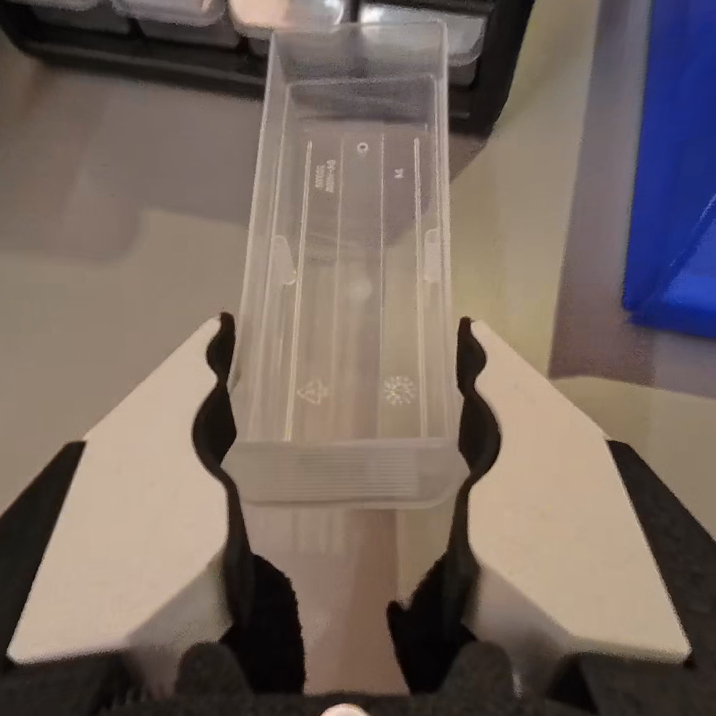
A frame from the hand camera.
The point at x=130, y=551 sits 2.8 inches from the camera.
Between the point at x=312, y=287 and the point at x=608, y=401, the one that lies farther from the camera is the point at x=608, y=401.
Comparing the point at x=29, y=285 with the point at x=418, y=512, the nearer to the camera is the point at x=418, y=512.
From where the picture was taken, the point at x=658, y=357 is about 9.7 inches away.
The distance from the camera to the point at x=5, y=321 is 10.4 inches.
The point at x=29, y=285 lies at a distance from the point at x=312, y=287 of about 6.8 inches.
